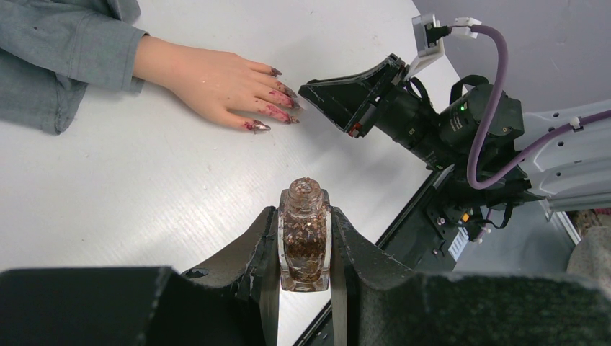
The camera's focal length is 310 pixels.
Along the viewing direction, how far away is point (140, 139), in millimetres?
Approx. 339 millimetres.
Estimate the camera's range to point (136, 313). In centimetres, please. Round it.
Approx. 3 centimetres.
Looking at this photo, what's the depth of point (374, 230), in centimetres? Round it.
Approx. 48 centimetres.
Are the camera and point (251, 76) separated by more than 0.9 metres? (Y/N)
N.
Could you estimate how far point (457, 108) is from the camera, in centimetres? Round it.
Approx. 32 centimetres.
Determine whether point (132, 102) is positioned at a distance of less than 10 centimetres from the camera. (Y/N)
N.
